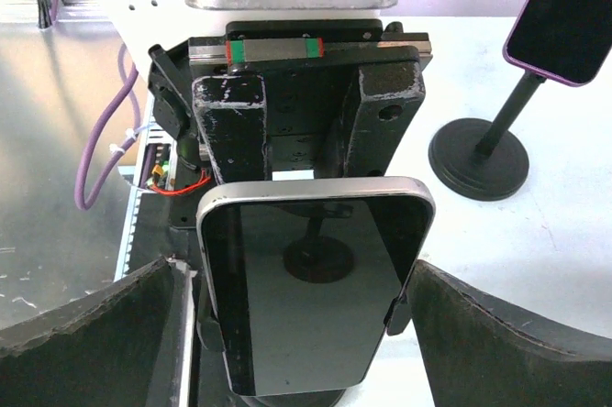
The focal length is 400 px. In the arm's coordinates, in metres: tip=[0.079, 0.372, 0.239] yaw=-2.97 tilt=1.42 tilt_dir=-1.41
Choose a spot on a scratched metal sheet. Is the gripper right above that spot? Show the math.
Scratched metal sheet: pixel (6, 254)
Spot straight below the gripper: (287, 268)
Offset right in the image ≈ -0.282 m
Offset up in the image ≈ 0.113 m
Image right, in the arm's axes = (cos(yaw), sin(yaw)) = (cos(-2.97), sin(-2.97)) = (-0.985, -0.171)
Image up, in the arm's axes = (-sin(yaw), cos(yaw)) = (0.171, -0.985)
Move = offset right × image right + offset up × image up = -0.282 × (-0.985, -0.171) + 0.113 × (0.171, -0.985) = (0.297, -0.063) m
Goal = tip + move = (0.079, 0.372) + (0.297, -0.063) = (0.376, 0.309) m
Length of the move = √(0.297² + (-0.063)²) = 0.304 m
Lined up (within 0.02 m)? 0.304 ≥ 0.02, so no
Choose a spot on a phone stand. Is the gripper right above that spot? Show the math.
Phone stand: pixel (479, 159)
Spot straight below the gripper: (287, 268)
Offset right in the image ≈ 0.219 m
Offset up in the image ≈ 0.228 m
Image right, in the arm's axes = (cos(yaw), sin(yaw)) = (cos(-2.97), sin(-2.97)) = (-0.985, -0.171)
Image up, in the arm's axes = (-sin(yaw), cos(yaw)) = (0.171, -0.985)
Move = offset right × image right + offset up × image up = 0.219 × (-0.985, -0.171) + 0.228 × (0.171, -0.985) = (-0.177, -0.262) m
Goal = tip + move = (0.079, 0.372) + (-0.177, -0.262) = (-0.098, 0.110) m
Length of the move = √((-0.177)² + (-0.262)²) = 0.316 m
Lined up (within 0.02 m)? 0.316 ≥ 0.02, so no
